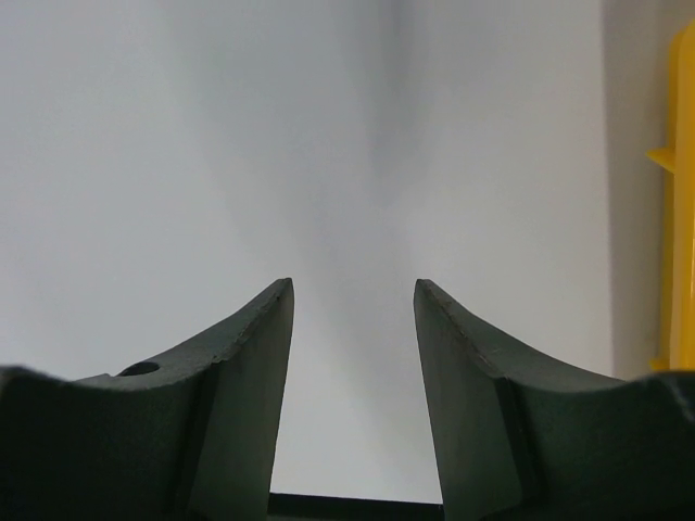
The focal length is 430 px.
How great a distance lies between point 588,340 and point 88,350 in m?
0.39

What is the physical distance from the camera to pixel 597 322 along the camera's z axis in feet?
0.83

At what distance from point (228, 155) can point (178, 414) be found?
0.749ft

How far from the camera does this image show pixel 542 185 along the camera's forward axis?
0.757 ft

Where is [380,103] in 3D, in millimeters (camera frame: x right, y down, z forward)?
(15, -88, 233)

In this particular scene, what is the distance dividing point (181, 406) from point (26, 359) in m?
0.43

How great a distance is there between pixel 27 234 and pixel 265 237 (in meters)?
0.20

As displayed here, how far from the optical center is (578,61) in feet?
0.67

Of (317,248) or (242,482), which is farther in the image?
(317,248)

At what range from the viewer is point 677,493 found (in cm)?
3.4

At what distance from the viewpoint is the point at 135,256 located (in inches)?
12.31

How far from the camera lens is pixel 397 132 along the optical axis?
9.35 inches

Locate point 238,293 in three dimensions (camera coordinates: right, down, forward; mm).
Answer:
(-82, 22, 305)

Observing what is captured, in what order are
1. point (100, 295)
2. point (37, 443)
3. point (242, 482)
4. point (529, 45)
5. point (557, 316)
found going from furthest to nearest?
point (100, 295) > point (557, 316) > point (529, 45) > point (242, 482) > point (37, 443)

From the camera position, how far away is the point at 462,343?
92 millimetres

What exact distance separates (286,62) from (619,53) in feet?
0.55

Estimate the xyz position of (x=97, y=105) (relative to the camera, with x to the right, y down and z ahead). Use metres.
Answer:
(-0.166, -0.102, 0.272)

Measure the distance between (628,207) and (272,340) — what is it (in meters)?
0.21

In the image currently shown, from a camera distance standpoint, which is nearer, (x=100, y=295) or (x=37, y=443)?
(x=37, y=443)

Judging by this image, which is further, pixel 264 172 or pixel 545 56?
pixel 264 172

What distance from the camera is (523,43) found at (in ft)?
0.68

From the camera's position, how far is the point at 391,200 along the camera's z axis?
25.4cm

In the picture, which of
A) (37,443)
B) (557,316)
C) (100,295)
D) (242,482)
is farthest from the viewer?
(100,295)
